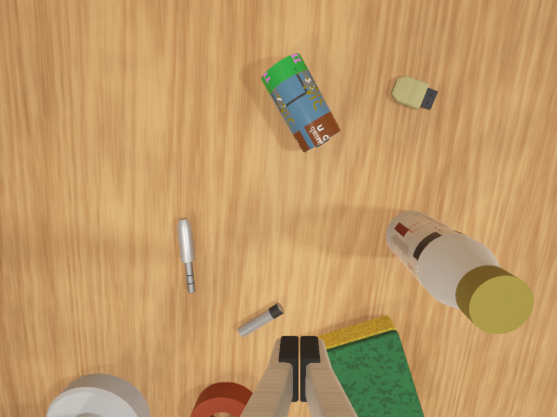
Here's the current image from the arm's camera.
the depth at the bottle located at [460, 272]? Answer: Looks like 15.2 centimeters.
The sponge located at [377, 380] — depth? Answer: The depth is 25.0 centimeters.
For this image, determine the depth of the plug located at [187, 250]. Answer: About 26.0 centimeters from the camera.
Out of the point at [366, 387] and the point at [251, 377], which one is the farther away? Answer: I think the point at [251, 377].
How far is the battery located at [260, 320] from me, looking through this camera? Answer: Approximately 26.9 centimeters.
